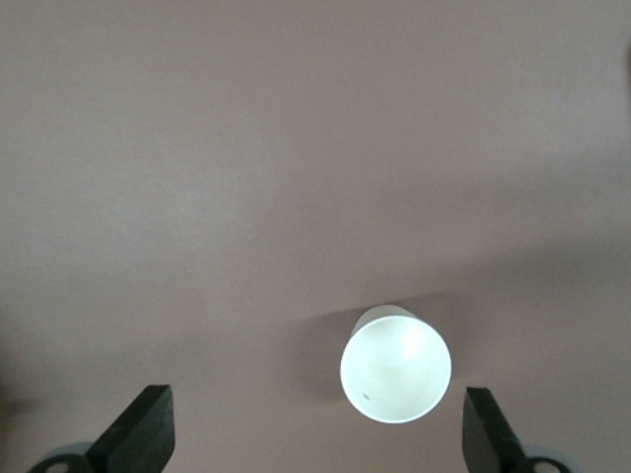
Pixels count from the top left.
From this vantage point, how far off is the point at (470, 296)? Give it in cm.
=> 41.7 centimeters.
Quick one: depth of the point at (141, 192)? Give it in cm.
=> 42.8 centimeters.
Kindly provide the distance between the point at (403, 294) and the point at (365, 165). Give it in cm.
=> 11.4 centimeters.
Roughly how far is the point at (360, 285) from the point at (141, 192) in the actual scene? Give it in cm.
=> 20.2 centimeters.
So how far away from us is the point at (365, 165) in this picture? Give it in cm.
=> 41.4 centimeters.
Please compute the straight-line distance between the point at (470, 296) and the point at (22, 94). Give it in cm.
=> 41.7 centimeters.
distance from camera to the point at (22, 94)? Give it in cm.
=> 42.8 centimeters.
